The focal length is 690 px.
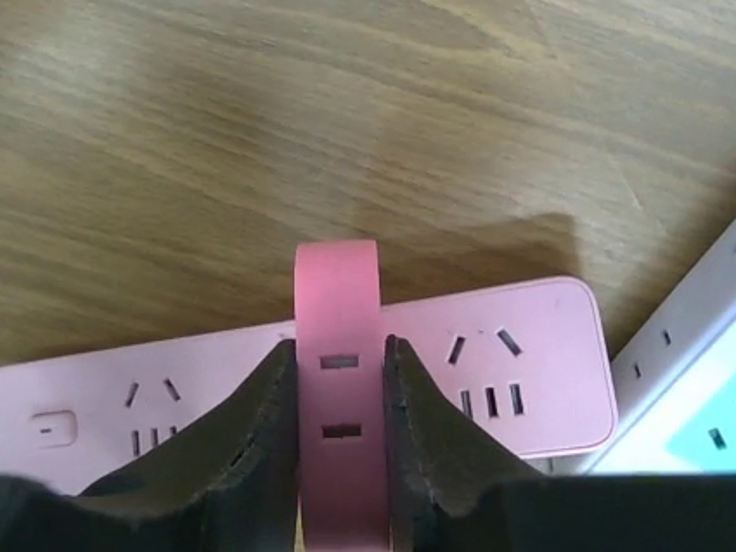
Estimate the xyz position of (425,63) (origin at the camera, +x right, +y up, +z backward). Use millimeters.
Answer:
(14, 53, -171)

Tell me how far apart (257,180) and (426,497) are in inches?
5.54

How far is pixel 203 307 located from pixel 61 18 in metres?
0.093

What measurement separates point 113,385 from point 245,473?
13.6 cm

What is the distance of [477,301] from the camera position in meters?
0.180

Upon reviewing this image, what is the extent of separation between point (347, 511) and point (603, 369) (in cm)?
8.2

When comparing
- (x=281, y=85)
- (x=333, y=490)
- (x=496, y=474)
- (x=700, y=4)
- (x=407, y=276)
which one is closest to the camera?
(x=496, y=474)

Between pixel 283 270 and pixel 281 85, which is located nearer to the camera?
pixel 281 85

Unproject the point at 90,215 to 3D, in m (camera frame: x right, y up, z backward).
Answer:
(-0.085, 0.019, -0.209)

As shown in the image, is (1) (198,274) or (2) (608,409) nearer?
(2) (608,409)

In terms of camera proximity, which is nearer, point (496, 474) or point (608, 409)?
point (496, 474)

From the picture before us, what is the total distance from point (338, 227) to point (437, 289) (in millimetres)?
34

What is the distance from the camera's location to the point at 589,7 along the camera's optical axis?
6.23 inches

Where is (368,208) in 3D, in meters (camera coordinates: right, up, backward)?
(0.000, 0.019, -0.193)

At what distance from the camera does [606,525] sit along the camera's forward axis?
0.033 meters

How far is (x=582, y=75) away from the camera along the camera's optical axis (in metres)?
0.166

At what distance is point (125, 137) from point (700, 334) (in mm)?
162

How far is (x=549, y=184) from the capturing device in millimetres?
181

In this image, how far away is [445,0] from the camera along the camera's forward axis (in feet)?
0.534

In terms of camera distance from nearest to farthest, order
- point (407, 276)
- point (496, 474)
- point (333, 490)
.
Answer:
point (496, 474), point (333, 490), point (407, 276)

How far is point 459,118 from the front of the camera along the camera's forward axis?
0.176m

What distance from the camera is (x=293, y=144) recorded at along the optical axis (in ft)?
0.614

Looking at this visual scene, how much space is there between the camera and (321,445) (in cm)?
12.9
